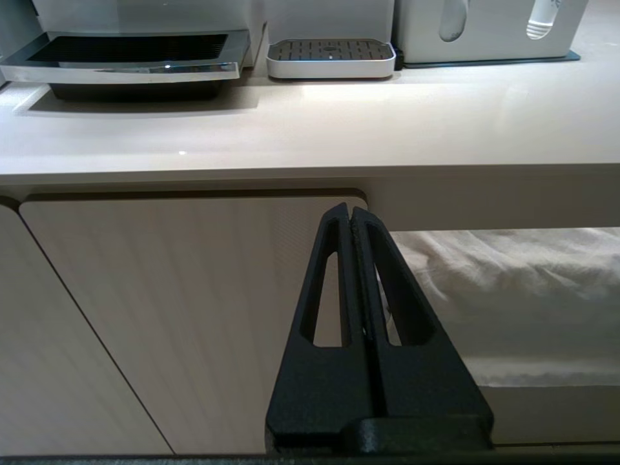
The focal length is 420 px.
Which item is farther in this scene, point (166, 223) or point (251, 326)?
point (251, 326)

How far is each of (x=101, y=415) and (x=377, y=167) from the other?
79.0cm

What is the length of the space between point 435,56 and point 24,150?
57.6cm

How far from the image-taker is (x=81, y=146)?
0.49 meters

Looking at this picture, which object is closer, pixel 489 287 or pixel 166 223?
pixel 166 223

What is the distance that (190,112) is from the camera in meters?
0.55

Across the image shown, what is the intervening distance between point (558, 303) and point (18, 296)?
0.90 metres

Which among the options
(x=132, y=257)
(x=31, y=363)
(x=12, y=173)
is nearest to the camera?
(x=12, y=173)

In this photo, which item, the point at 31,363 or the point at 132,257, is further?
the point at 31,363

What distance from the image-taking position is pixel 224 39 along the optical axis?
0.58 meters

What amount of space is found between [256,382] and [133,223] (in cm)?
40.6

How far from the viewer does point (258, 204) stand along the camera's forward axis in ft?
1.56

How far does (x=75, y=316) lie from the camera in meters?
0.62

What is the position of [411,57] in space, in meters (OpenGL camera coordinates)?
(0.157, 0.270, -0.646)

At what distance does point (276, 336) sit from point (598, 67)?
2.155ft

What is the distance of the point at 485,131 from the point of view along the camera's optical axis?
1.651ft

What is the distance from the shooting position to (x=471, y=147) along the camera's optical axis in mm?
476

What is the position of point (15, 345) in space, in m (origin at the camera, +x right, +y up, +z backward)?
(-0.480, -0.184, -0.681)

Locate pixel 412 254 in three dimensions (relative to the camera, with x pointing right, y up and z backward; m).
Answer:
(0.192, -0.040, -0.785)

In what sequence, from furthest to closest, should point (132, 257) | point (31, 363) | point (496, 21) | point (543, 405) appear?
point (543, 405)
point (31, 363)
point (496, 21)
point (132, 257)

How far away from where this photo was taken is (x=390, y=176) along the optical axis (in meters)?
0.46

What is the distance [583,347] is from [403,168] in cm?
63.2

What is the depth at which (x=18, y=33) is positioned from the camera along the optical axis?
62.4 cm
